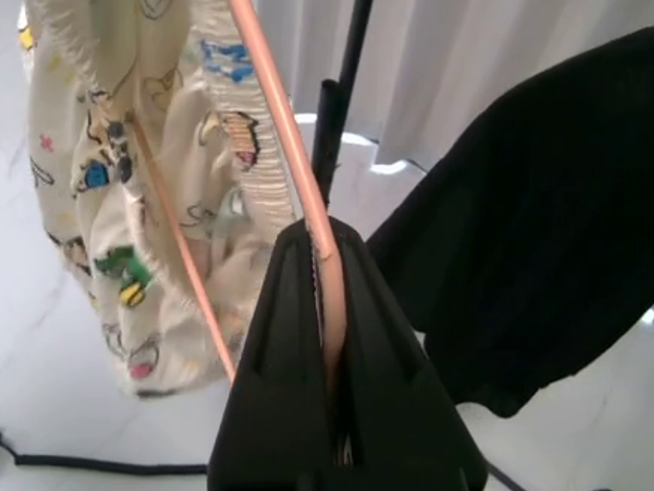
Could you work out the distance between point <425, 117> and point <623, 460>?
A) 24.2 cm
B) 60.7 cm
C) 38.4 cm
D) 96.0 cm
D
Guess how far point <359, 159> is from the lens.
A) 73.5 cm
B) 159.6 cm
B
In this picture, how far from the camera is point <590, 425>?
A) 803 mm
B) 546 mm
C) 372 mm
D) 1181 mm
D
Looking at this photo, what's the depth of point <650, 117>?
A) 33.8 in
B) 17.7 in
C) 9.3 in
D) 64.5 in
B
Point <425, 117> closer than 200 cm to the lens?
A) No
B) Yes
B
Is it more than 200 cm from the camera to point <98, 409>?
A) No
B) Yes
A
